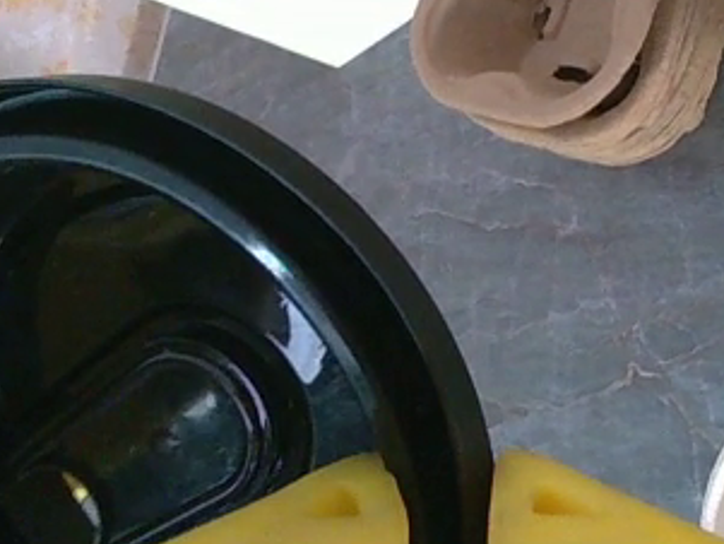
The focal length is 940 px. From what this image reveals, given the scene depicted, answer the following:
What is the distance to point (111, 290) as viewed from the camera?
0.400 feet

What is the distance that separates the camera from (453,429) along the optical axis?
0.277ft

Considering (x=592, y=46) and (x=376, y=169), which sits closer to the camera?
(x=592, y=46)

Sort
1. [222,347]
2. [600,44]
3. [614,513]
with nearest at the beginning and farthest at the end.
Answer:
[614,513]
[222,347]
[600,44]

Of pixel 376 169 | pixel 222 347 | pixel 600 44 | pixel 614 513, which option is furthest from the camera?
pixel 376 169

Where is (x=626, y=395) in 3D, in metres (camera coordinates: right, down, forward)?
(0.104, 0.048, 0.368)

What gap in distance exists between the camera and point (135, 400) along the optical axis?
12.1 cm

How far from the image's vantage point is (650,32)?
0.974 ft

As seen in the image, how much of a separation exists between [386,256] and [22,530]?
70 millimetres

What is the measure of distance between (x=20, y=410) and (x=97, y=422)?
0.012 m

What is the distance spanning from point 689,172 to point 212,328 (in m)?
0.285

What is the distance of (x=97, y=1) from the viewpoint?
0.742 meters

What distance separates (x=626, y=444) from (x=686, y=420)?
2.8cm

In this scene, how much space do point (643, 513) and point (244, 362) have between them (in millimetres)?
53

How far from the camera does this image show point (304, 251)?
0.279 feet

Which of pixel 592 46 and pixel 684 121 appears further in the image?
pixel 592 46

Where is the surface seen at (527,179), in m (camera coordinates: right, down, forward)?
(0.075, -0.042, 0.418)

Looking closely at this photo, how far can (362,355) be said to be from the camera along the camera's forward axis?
0.275ft

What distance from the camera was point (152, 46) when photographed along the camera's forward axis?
706 millimetres

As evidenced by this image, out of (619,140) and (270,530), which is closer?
(270,530)

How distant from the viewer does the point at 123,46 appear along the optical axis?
76.5cm

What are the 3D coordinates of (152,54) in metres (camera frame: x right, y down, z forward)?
(-0.155, -0.162, 0.702)
